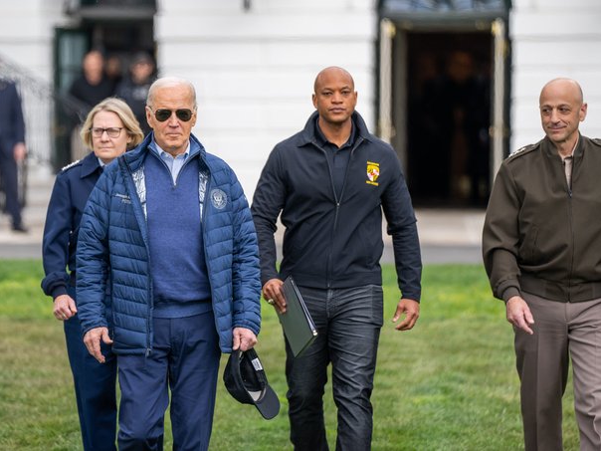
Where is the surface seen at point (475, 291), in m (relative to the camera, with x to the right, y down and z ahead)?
(1.62, 0.61, 24.54)

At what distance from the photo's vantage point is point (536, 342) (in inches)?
470

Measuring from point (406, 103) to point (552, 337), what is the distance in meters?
31.7

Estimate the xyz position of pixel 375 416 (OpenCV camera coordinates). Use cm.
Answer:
(46, 116, 1601)

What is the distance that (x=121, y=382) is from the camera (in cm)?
1102

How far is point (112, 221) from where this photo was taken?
10.9 meters

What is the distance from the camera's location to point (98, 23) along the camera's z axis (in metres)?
38.9

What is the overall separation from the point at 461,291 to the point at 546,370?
1253 centimetres

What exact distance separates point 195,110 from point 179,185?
39 cm

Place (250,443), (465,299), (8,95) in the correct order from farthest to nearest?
(8,95)
(465,299)
(250,443)

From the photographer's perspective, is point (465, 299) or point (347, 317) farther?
point (465, 299)

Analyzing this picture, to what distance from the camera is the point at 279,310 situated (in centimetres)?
1261

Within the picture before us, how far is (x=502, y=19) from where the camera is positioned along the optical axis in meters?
35.9

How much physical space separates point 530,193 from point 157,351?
6.45ft

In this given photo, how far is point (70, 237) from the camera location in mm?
12325

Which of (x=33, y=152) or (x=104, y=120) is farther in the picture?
(x=33, y=152)

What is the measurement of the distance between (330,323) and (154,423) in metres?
1.89

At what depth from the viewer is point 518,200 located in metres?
11.9

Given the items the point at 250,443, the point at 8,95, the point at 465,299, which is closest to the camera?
the point at 250,443

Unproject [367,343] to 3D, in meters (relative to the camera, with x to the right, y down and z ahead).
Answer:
(0.32, 0.56, 12.49)

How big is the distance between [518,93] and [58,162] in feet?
21.8

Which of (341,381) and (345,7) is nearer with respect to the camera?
(341,381)

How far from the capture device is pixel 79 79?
36304 millimetres
